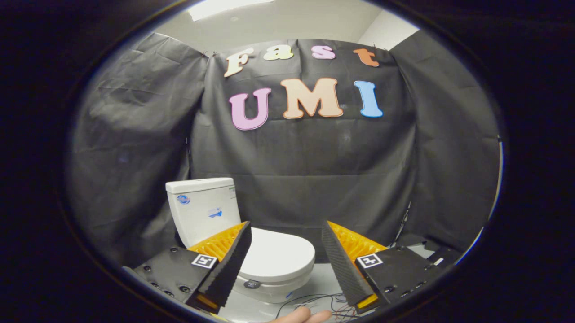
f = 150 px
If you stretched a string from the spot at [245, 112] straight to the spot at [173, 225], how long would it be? Approx. 0.900 m.
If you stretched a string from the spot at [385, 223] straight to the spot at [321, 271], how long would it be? Approx. 0.533 m.
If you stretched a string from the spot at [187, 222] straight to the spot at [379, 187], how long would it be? Approx. 1.016 m.
